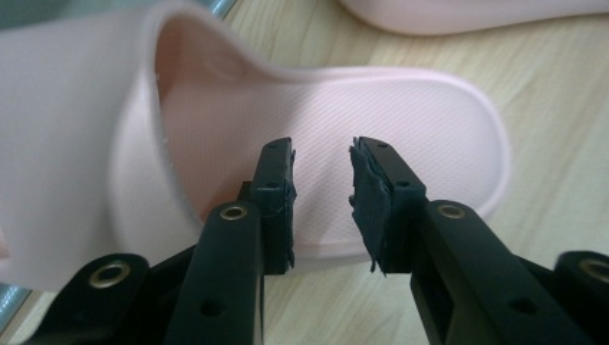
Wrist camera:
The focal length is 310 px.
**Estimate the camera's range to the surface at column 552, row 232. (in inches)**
6.3

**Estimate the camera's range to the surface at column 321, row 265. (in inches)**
6.2

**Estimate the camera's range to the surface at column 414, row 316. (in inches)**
6.1

